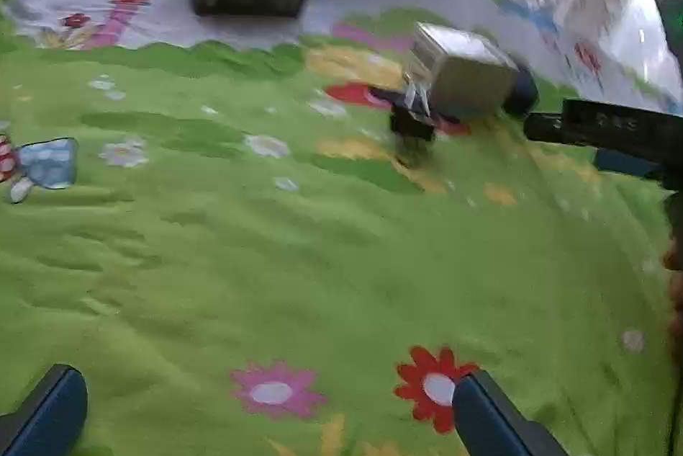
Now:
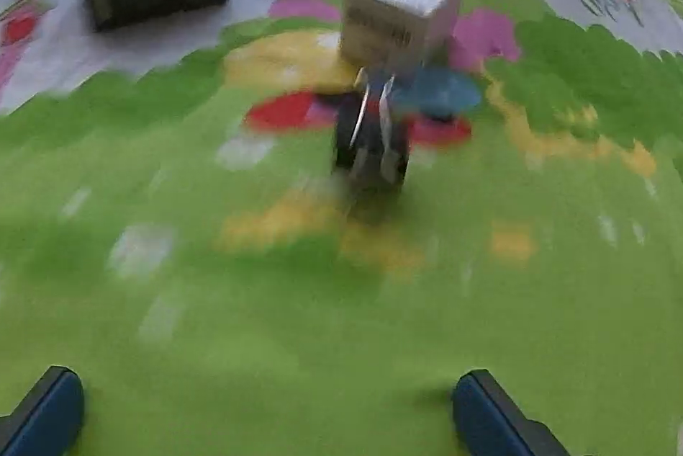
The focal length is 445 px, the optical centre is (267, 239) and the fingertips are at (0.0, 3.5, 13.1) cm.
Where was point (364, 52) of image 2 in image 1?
[410, 73]
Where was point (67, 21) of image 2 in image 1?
out of view
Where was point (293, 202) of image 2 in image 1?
[363, 140]
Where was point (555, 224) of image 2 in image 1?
[526, 190]
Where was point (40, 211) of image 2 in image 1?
[176, 113]
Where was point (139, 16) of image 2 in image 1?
[233, 10]
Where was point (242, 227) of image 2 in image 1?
[333, 146]
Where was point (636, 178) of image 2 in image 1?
[586, 184]
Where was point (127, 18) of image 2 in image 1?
[224, 9]
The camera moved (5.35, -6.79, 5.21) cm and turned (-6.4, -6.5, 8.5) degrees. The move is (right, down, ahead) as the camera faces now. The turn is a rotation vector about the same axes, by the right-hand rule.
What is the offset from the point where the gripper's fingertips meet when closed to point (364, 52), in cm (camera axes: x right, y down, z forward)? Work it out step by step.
In image 1: (410, 73)
Lens distortion: too large to triangulate
Depth by eye ≈ 19.0 cm
Right of the camera ≈ 4.5 cm
Down from the camera ≈ -8.7 cm
Offset = (right, down, depth) - fingertips = (4.5, -8.7, 19.0) - (0.0, 3.5, 13.1) = (4.5, -12.2, 5.9) cm
Is that point where the fingertips would close? no
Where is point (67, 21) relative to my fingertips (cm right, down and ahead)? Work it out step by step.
In image 1: out of view, so can't triangulate
Depth by eye ≈ 22.0 cm
Right of the camera ≈ -11.8 cm
Down from the camera ≈ -12.9 cm
Offset = (right, down, depth) - fingertips = (-11.8, -12.9, 22.0) - (0.0, 3.5, 13.1) = (-11.8, -16.4, 8.9) cm
Is that point where the fingertips would close? no
